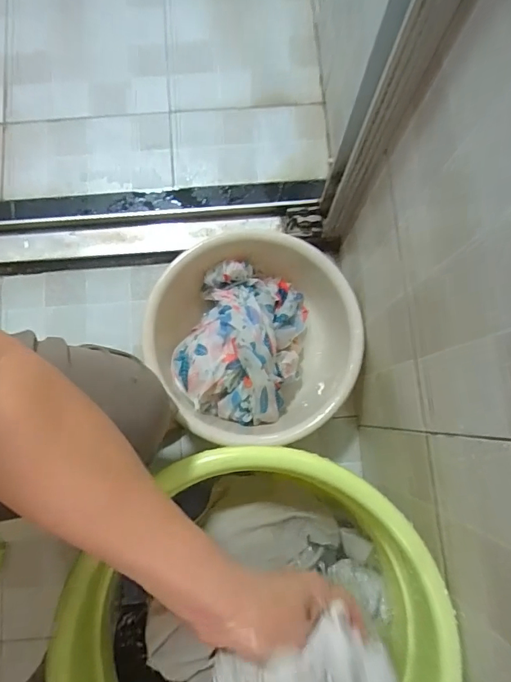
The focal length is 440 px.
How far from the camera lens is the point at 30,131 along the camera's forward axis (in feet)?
2.600

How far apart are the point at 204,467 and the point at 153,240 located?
0.468 meters

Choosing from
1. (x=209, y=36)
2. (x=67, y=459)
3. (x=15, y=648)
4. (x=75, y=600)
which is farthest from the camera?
(x=209, y=36)

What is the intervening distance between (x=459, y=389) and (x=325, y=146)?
59.8cm

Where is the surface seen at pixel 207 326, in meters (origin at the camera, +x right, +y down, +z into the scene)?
(-0.075, -0.023, 0.689)

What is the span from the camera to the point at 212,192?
0.793 meters

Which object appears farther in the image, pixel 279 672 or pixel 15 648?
pixel 15 648

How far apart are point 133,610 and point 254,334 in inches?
14.41

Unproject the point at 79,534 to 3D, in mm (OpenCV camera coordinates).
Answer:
(-111, 122, 280)

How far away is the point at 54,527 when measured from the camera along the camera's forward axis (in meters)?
0.282

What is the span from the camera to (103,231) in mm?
755

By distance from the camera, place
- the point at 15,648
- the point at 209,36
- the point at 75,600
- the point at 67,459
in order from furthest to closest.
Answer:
the point at 209,36 > the point at 15,648 > the point at 75,600 > the point at 67,459

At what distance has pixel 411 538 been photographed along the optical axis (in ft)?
1.367

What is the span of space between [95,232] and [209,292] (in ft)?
0.741

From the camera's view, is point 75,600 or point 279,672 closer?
point 279,672

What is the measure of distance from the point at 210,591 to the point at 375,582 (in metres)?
0.284

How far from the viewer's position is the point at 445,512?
1.388 ft

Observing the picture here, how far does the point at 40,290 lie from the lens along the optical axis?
0.773m

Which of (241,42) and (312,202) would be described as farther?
(241,42)

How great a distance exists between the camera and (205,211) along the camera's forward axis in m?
0.745

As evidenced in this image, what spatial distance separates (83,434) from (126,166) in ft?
2.098

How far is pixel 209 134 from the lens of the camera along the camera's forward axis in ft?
2.671

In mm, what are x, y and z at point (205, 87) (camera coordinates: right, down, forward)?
(-93, -470, 814)
